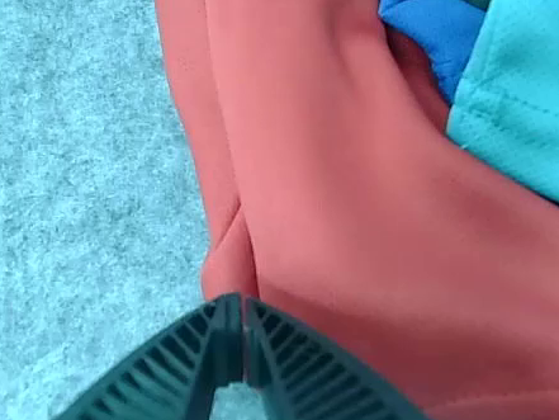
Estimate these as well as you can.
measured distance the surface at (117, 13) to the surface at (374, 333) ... 13.2 cm
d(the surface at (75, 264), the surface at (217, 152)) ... 5.2 cm
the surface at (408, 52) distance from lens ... 14.8 cm
